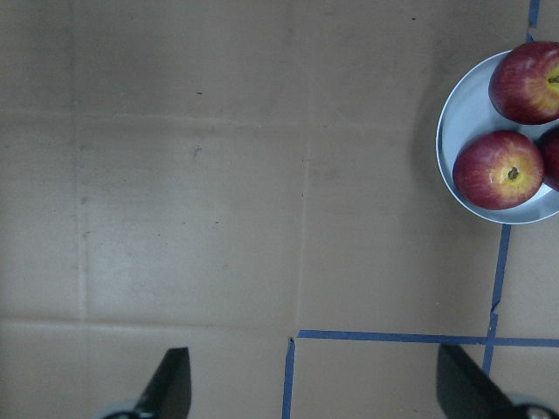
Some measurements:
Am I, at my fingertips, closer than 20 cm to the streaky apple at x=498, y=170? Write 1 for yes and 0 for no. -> 0
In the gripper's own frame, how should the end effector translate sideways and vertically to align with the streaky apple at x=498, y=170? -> right: 19.3 cm / up: 7.4 cm
